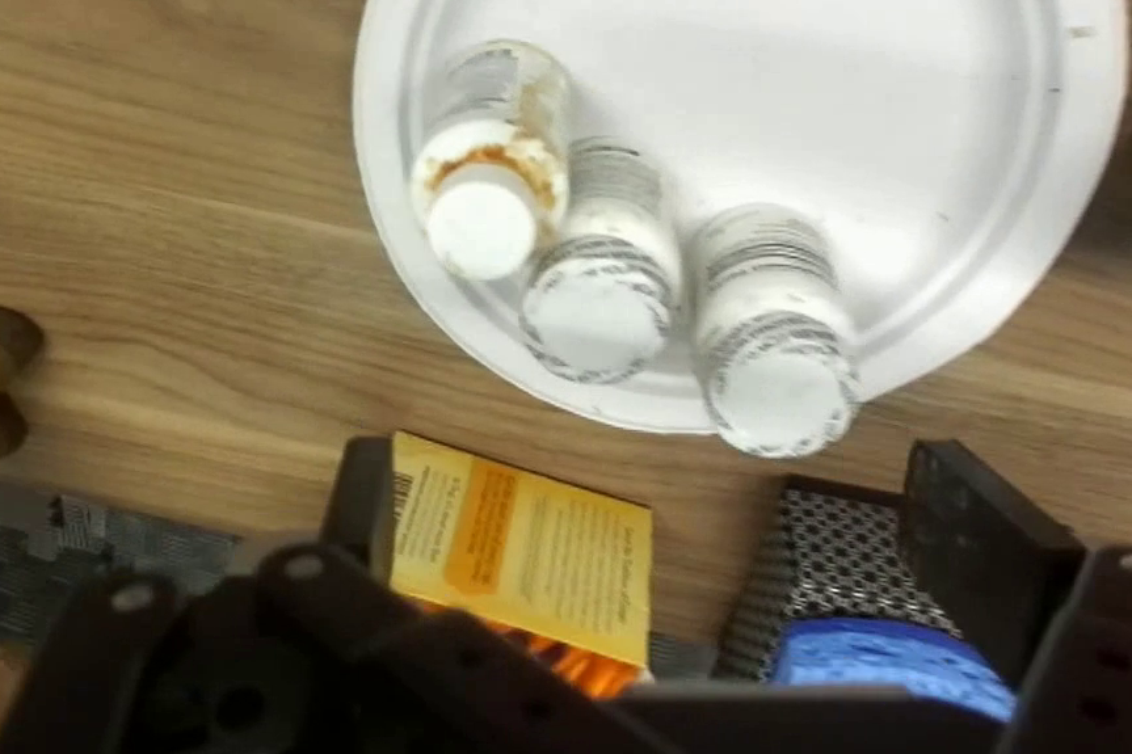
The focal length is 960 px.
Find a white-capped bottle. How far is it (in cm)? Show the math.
Position in the image: (492, 172)
Edges: (416, 158), (567, 162)
Size in pixels = sqrt((567 - 416)^2 + (162 - 158)^2) = 151 px
True size ≈ 3.8 cm
Distance from the camera = focal length * true size / size in pixels = 960 * 3.8 / 151 = 24.2 cm
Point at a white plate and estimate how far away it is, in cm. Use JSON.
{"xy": [829, 24], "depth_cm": 28.1}
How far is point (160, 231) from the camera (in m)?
0.364
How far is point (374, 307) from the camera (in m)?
0.366
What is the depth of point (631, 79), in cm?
30.1
